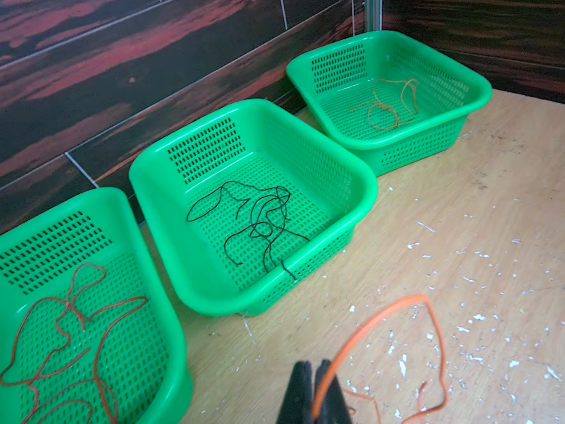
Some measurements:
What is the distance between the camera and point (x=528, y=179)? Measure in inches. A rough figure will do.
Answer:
~16 inches
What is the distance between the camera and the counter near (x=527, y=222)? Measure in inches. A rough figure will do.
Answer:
~14 inches
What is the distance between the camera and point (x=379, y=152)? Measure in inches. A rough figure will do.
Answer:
~17 inches
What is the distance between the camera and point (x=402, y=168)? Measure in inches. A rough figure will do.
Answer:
~19 inches
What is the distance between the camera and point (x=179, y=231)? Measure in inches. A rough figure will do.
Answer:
~17 inches
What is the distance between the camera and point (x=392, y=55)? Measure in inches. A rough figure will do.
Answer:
~25 inches
